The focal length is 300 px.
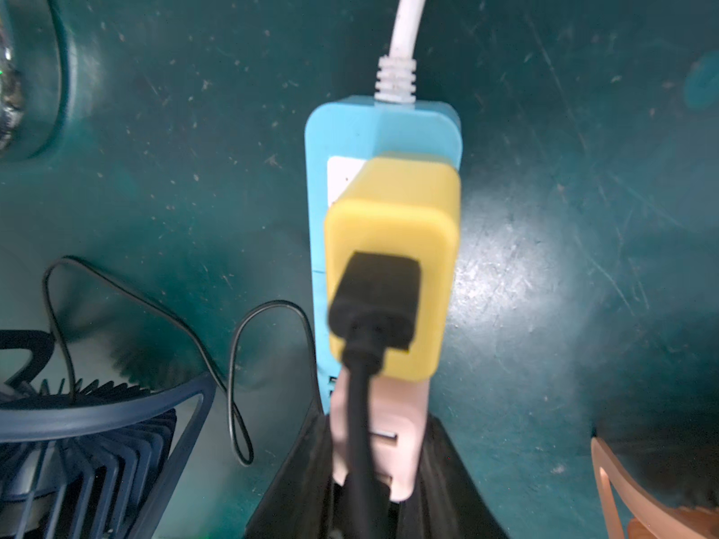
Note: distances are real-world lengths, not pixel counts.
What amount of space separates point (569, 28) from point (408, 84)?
57 millimetres

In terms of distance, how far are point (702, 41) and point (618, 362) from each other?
122mm

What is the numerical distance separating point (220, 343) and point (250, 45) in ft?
0.512

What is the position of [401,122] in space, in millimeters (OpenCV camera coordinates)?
(12, -39, 86)

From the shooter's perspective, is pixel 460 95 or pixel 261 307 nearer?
pixel 460 95

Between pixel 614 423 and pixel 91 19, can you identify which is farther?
pixel 614 423

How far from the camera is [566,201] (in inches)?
4.63

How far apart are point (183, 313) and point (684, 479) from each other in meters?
0.306

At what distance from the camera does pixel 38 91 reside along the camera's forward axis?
0.131m

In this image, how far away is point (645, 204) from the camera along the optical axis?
0.369 ft

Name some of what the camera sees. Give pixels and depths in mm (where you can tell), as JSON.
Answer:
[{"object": "pink plug adapter", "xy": [399, 411]}, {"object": "navy desk fan", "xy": [44, 443]}, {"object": "yellow adapter", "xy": [390, 218], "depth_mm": 62}]

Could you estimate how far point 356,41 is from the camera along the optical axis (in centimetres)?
10.8

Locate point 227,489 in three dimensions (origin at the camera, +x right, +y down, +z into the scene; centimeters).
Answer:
(-12.4, 19.4, 29.0)

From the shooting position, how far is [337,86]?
0.115 metres

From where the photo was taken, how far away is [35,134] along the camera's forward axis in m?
0.144

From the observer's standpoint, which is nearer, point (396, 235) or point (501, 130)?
point (396, 235)

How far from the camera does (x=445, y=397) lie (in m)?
0.179

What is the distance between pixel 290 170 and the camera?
0.441 ft
